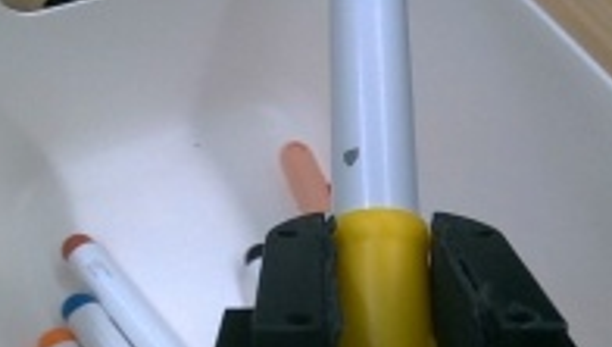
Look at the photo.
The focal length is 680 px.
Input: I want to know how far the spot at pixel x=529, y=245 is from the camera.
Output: Approximately 229 millimetres.
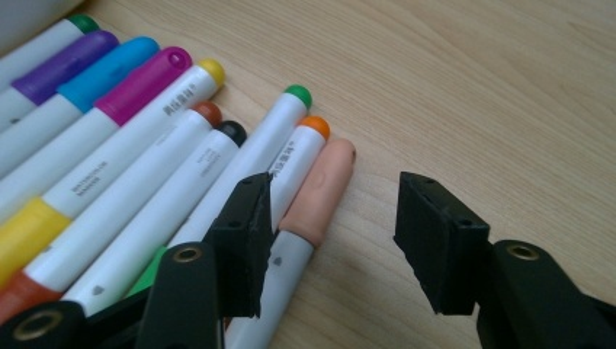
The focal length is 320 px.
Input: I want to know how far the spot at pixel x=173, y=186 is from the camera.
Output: Approximately 118 millimetres.
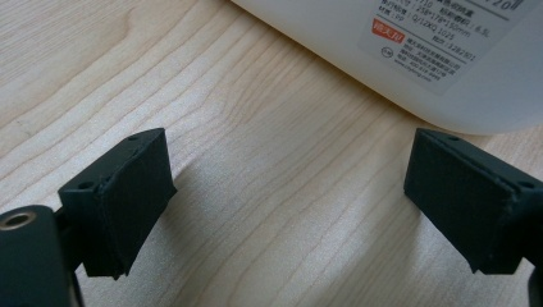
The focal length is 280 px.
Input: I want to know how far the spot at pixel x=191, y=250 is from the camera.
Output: Approximately 90 millimetres.
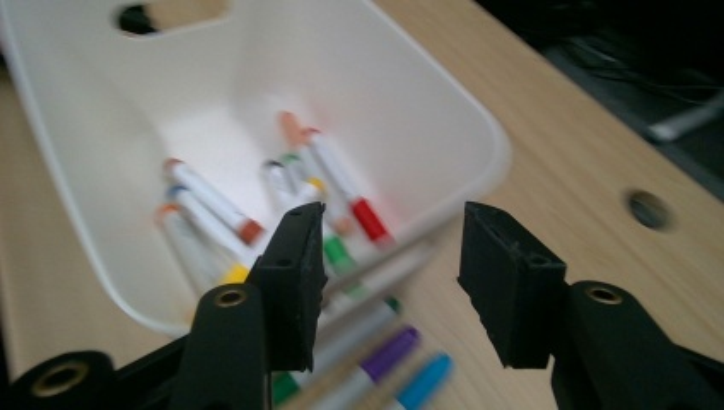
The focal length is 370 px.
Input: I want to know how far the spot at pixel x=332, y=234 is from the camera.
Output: Approximately 278 millimetres.
